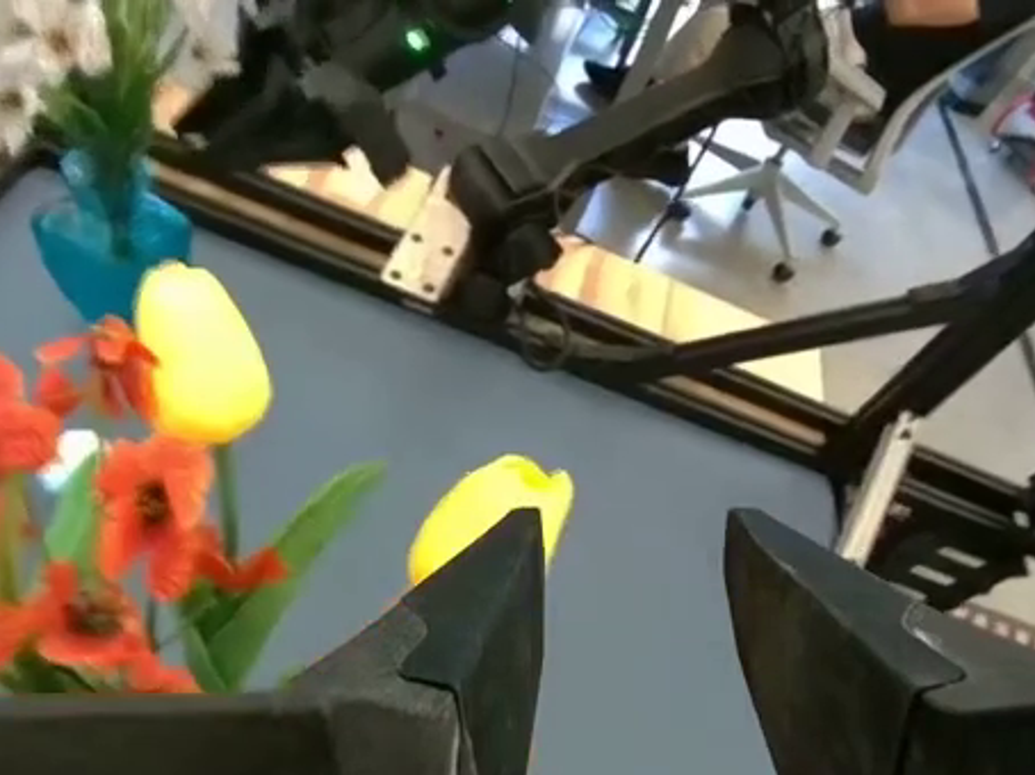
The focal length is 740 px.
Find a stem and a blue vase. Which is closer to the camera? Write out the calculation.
Stem: at (5, 539), depth ~ 13.4 cm
Blue vase: at (112, 231), depth ~ 45.7 cm
Compare the depths: 13.4 < 45.7
Closer: stem
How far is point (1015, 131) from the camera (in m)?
4.058
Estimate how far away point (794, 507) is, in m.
0.665
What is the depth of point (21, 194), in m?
0.562
